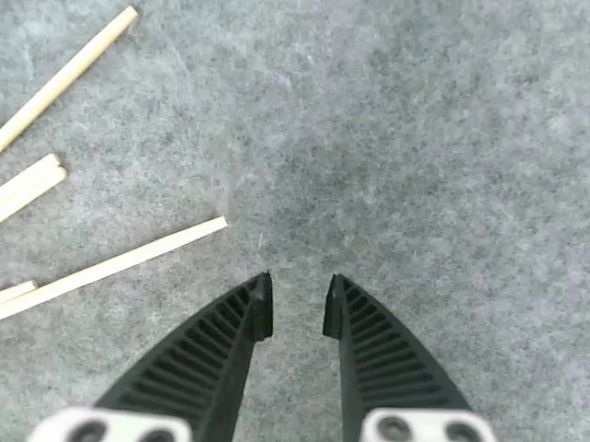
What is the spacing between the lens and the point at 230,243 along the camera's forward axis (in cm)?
16.1

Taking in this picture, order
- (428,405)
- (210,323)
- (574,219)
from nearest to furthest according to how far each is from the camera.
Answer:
(428,405) < (210,323) < (574,219)

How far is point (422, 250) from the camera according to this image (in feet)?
0.506

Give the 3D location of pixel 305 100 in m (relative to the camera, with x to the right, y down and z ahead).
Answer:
(0.006, -0.044, 0.158)

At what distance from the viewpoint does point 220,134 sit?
0.528 feet

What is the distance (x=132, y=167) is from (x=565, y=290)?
167 mm

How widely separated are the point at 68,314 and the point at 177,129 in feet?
0.282

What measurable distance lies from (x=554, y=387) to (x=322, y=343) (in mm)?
85

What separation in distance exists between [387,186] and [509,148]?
0.045 metres

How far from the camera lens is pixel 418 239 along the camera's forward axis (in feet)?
0.507

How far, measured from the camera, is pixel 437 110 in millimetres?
153

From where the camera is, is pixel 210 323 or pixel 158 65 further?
pixel 158 65

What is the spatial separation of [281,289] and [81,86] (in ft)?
0.369

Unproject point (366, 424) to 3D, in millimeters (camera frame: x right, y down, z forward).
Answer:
(13, 36, 72)

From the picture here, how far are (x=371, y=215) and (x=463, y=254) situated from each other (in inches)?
1.41

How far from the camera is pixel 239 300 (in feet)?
0.380

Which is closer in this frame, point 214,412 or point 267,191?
point 214,412

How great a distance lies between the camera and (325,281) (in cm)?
15.8

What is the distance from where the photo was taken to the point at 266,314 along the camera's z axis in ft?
0.392

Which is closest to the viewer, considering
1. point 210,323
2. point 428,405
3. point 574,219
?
point 428,405

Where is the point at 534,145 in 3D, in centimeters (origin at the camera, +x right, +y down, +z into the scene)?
(8.7, -2.5, 15.0)

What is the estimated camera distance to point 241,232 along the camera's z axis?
6.33 inches

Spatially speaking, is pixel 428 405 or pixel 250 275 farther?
pixel 250 275
